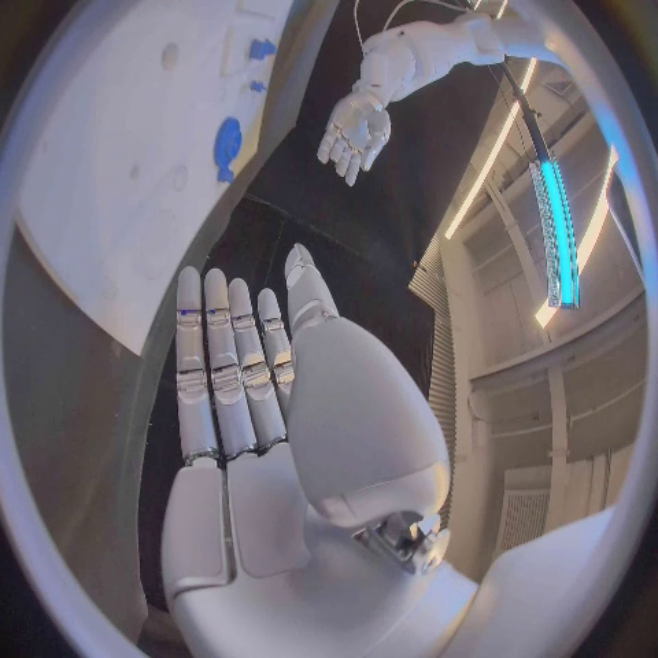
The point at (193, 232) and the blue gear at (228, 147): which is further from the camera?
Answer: point at (193, 232)
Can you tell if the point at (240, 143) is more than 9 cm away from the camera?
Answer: yes
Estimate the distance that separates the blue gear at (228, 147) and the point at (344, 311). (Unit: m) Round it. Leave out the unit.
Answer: 0.76
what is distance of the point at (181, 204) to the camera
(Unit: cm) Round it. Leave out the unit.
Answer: 17
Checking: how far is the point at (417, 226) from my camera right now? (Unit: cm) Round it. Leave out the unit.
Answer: 101
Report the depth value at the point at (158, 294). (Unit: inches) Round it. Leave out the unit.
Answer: 7
